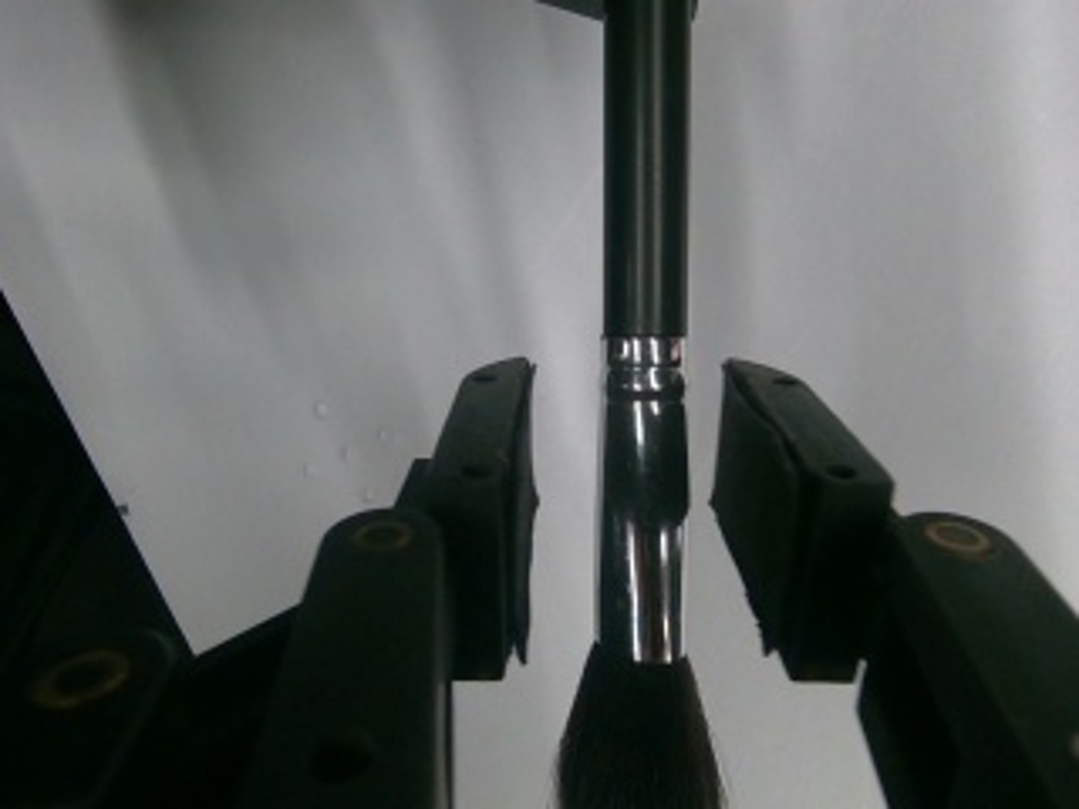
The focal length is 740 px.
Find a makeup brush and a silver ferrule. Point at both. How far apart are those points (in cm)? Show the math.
Makeup brush: at (625, 685), depth ≈ 9.1 cm
Silver ferrule: at (642, 429), depth ≈ 9.0 cm
Offset in the image plane ≈ 3.2 cm
Depth offset = 9.1 - 9.0 = 0.1 cm
Straight-line distance = √(offset in the image plane² + depth offset²) = √(3.2² + 0.1²) = 3.2 cm
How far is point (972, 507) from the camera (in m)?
0.17
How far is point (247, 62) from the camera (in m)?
0.14
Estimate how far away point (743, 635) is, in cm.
18.1
